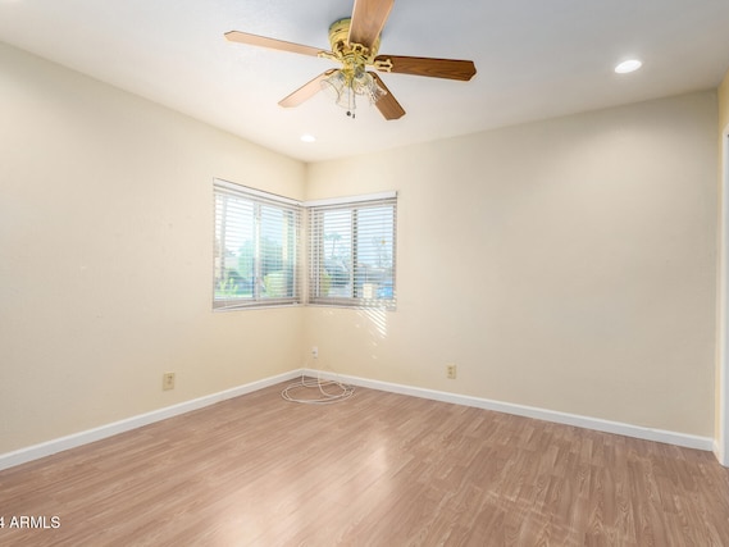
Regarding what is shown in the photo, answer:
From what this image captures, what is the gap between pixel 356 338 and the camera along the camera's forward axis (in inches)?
159

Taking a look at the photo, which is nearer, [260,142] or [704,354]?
[704,354]

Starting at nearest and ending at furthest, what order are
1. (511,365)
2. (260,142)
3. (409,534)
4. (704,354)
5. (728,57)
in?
(409,534) < (728,57) < (704,354) < (511,365) < (260,142)

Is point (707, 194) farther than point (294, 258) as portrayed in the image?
No

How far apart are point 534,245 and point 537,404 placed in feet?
4.39

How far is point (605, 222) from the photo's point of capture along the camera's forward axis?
9.12 ft

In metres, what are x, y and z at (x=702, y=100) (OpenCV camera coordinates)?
(2.37, -1.21, 2.47)

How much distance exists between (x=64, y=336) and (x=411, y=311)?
2.72 metres

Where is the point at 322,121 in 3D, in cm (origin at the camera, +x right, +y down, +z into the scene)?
(-36, -132, 319)

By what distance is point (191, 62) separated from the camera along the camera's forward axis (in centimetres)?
238

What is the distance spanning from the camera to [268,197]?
398 cm

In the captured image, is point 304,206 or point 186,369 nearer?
point 186,369

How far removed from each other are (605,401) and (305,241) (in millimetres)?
3365

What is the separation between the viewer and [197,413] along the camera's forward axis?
10.4 feet

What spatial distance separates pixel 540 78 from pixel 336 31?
141 centimetres

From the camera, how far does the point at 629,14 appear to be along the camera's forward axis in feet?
5.91

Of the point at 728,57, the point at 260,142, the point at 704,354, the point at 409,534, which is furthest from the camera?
the point at 260,142

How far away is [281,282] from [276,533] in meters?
2.77

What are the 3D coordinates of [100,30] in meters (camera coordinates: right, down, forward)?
(-1.47, -1.36, 2.11)

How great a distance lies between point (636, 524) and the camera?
1.69 metres

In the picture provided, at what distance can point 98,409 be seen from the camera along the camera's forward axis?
265cm

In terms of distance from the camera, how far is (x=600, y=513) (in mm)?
1785

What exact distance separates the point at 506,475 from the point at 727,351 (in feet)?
5.21
